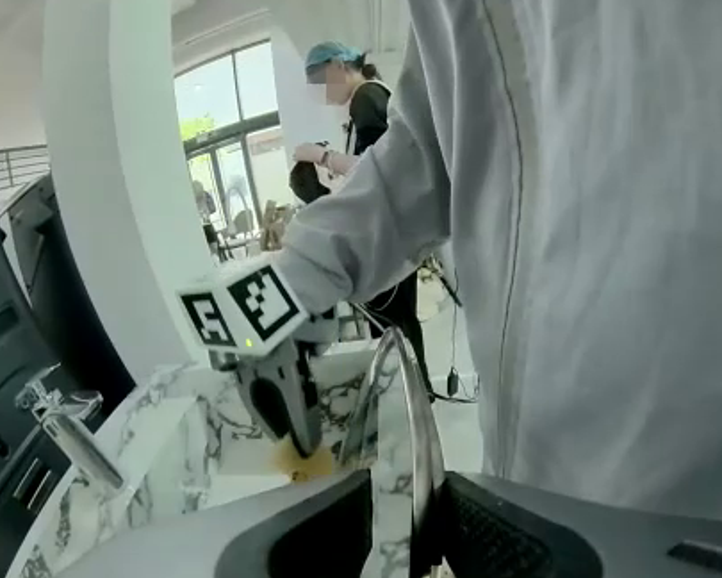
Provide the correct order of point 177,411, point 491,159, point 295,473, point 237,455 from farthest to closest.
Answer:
point 237,455, point 177,411, point 295,473, point 491,159

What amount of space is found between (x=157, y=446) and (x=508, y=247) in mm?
494

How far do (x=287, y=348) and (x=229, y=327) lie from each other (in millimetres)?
53

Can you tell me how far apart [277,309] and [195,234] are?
0.555 metres

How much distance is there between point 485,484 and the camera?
65 millimetres

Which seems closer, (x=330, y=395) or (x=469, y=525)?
(x=469, y=525)

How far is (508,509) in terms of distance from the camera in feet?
0.158

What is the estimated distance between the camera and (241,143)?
15.296 feet

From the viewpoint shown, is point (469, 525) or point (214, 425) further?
point (214, 425)

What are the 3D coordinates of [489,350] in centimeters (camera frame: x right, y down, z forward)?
(12.1, 5.6, 23.0)

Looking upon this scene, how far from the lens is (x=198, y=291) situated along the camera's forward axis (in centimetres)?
20.5

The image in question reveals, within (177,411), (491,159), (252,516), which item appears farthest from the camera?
(177,411)

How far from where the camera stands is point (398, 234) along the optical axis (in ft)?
0.969

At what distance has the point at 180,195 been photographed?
595 millimetres

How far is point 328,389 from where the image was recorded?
407mm

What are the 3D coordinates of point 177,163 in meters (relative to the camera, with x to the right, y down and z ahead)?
(-0.438, -0.311, 0.585)

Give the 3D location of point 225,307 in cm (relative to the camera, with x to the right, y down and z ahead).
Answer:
(-10.3, 1.2, 19.8)

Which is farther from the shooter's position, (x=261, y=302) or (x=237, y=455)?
(x=237, y=455)

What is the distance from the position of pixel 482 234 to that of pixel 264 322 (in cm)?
19.7

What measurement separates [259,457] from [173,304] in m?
0.364

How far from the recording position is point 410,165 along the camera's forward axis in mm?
274

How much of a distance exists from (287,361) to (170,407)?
32.7cm

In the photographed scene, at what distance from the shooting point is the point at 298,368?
24.1cm
